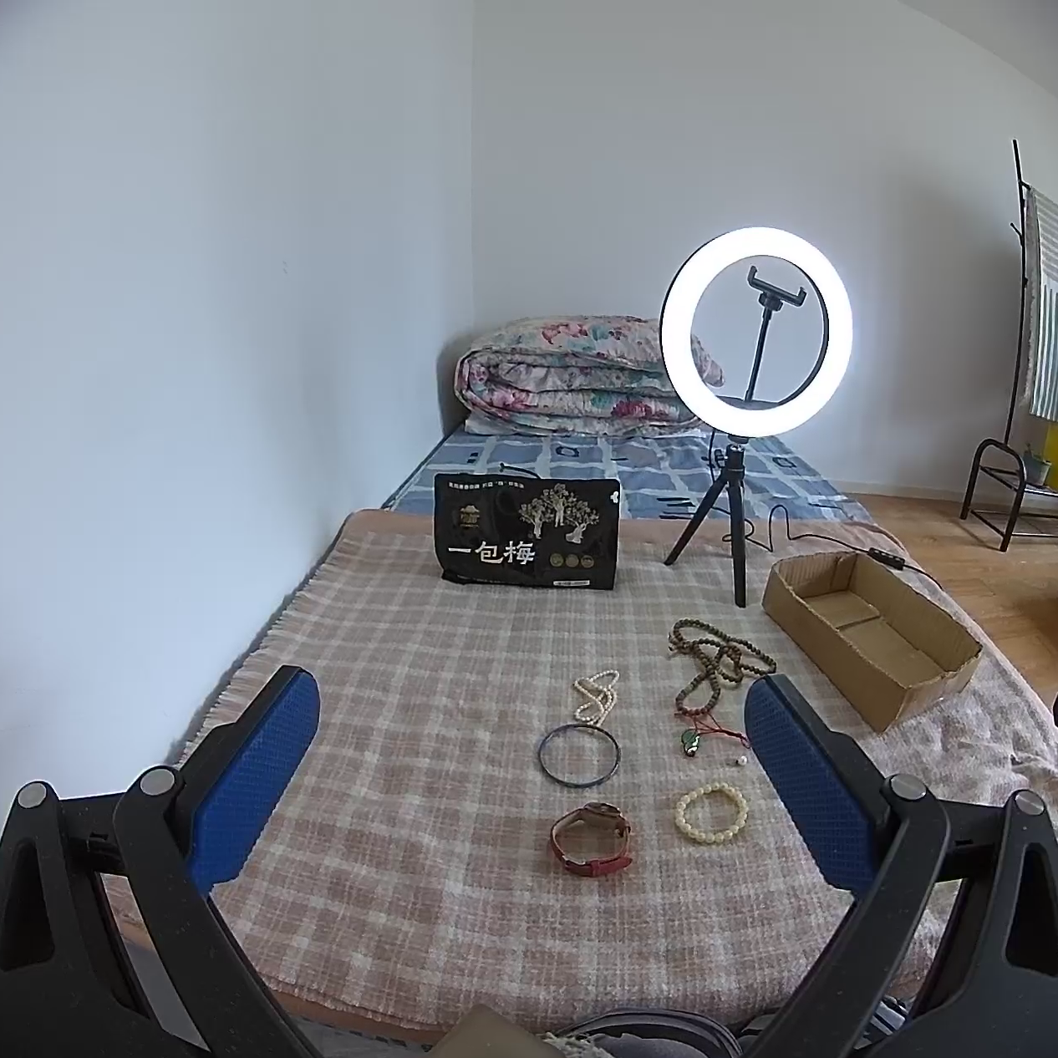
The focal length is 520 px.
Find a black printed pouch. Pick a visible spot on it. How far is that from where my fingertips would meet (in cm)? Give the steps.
Where the fingertips would meet: at (525, 662), depth ≈ 13.1 cm
Black printed pouch: at (527, 544), depth ≈ 65.7 cm
Ahead = object depth - fingertip depth = 65.7 - 13.1 = 52.6 cm
Right of the fingertips ≈ 0.2 cm
Down from the fingertips ≈ -1.4 cm
Total distance = √(ahead² + right² + down²) = √(52.6² + 0.2² + (-1.4)²) = 52.6 cm
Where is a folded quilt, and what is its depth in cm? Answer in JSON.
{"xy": [576, 377], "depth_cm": 136.9}
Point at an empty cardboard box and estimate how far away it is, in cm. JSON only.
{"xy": [872, 640], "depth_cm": 51.9}
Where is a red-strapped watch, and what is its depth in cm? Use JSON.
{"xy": [592, 838], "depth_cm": 33.9}
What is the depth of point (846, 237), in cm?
147.3
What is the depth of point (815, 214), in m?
1.460
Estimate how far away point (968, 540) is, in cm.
146.9
